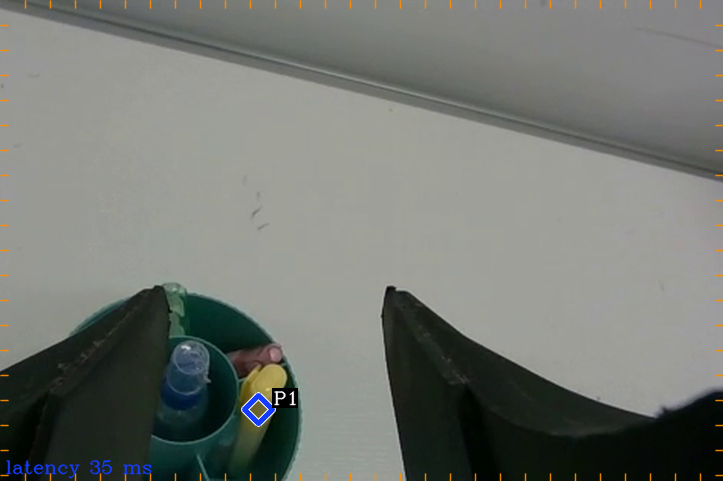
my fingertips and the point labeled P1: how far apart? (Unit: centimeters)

18.5 centimetres

